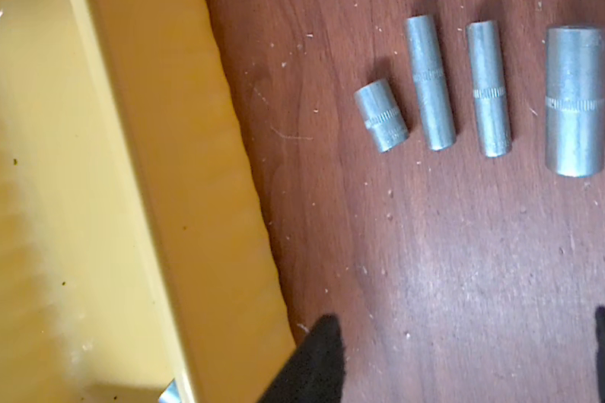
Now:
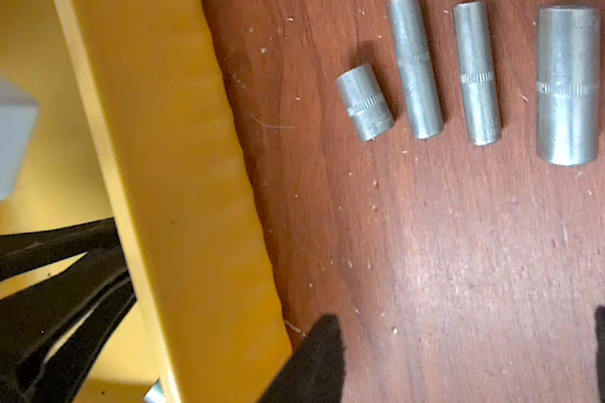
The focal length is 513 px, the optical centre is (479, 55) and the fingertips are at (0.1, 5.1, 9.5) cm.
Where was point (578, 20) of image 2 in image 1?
[585, 39]
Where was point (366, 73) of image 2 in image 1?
[382, 87]
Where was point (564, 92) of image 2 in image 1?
[572, 107]
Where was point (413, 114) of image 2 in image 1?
[427, 126]
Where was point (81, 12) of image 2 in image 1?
[100, 33]
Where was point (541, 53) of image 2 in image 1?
[550, 70]
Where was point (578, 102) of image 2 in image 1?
[585, 116]
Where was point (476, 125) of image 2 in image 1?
[488, 138]
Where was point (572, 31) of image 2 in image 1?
[580, 50]
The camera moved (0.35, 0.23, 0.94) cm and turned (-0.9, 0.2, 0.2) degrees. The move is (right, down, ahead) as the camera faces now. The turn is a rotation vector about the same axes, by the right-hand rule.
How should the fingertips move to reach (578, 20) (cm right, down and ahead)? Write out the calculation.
Same point in image 1: (585, 39)
Lens distortion: small, but non-square pixels can throw off triangulation
Depth by eye ≈ 15.0 cm
Right of the camera = (x − centre x) × depth ÷ focal length = (578 − 479) × 15.0 ÷ 513 = 2.9 cm
Down from the camera = (y − centre y) × depth ÷ focal length = (20 − 55) × 15.0 ÷ 513 = -1.0 cm
From the fingertips = (right, down, depth) − fingertips = (2.9, -1.0, 15.0) − (0.1, 5.1, 9.5) = (2.8, -6.1, 5.5) cm
Between the fingers? no
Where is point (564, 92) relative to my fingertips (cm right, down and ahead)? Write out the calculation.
Same point in image 1: (572, 107)
Lens distortion: small
Corrected for the turn = (572, 107) rotated by (0.9, -0.2, -0.2) degrees = (570, 99)
Parallax in y = 99 − 92 = 7 px, too small to triangulate
Depth by eye ≈ 15.5 cm
Right of the camera = (x − centre x) × depth ÷ focal length = (564 − 479) × 15.5 ÷ 513 = 2.6 cm
Down from the camera = (y − centre y) × depth ÷ focal length = (92 − 55) × 15.5 ÷ 513 = 1.1 cm
From the fingertips = (right, down, depth) − fingertips = (2.6, 1.1, 15.5) − (0.1, 5.1, 9.5) = (2.5, -4.0, 6.0) cm
Between the fingers? no
